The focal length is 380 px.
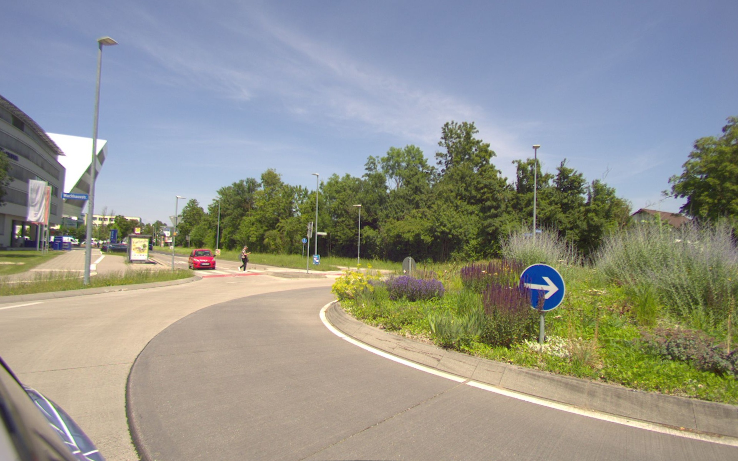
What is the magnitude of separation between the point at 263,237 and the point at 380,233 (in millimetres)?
31641

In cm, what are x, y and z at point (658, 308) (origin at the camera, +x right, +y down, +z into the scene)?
(419, 109, 544)

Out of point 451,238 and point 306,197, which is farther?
point 306,197

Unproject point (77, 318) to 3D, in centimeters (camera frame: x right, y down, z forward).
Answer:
(-644, 196, 866)

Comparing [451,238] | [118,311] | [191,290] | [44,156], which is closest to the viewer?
[118,311]

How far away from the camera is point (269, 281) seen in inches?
846

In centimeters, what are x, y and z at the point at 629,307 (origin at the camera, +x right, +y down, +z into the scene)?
(427, 123, 616)

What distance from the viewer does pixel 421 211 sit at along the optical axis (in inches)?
1654

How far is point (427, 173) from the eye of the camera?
5250cm

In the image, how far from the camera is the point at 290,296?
12.8 meters

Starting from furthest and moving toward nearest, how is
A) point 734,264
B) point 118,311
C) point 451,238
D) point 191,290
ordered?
1. point 451,238
2. point 191,290
3. point 118,311
4. point 734,264

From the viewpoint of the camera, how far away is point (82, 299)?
1203cm

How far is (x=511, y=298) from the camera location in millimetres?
8248

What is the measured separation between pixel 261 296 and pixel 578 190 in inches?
1225

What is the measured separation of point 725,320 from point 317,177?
32.6m

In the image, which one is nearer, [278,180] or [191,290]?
[191,290]

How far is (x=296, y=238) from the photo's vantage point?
62.2 metres

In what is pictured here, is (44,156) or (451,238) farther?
(44,156)

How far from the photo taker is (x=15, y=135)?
167 feet

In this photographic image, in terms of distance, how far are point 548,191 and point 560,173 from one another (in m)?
1.81

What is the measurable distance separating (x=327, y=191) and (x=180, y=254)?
4246 centimetres

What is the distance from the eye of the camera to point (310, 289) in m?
16.5

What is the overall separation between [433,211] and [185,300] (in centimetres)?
3261
